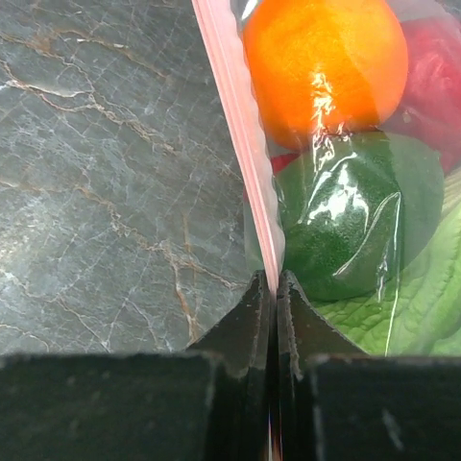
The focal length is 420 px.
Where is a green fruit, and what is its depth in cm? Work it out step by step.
Pixel: (358, 189)
Endpoints: (355, 135), (370, 291)
Size in pixels = sqrt((370 - 355)**2 + (291 - 135)**2) = 157 px
Physical size ~ 6.3 cm
Distance = focal length * physical size / size in pixels = 420 * 6.3 / 157 = 16.9 cm
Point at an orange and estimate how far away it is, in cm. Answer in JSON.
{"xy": [325, 45], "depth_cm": 16.6}
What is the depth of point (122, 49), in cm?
24.0
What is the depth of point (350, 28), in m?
0.17
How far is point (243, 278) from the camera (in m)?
0.24
